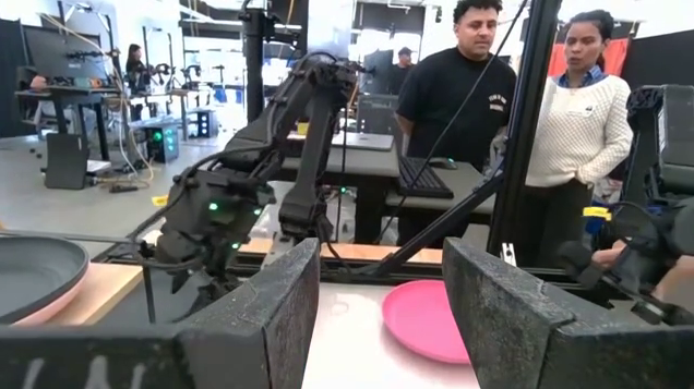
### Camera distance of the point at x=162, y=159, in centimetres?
451.0 cm

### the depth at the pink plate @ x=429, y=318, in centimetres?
57.6 cm

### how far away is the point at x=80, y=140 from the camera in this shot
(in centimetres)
348.2 cm

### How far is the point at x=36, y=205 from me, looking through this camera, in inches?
117.6 in

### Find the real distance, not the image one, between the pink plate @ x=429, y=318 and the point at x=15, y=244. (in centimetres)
54.3 cm

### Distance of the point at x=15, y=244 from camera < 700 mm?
yep

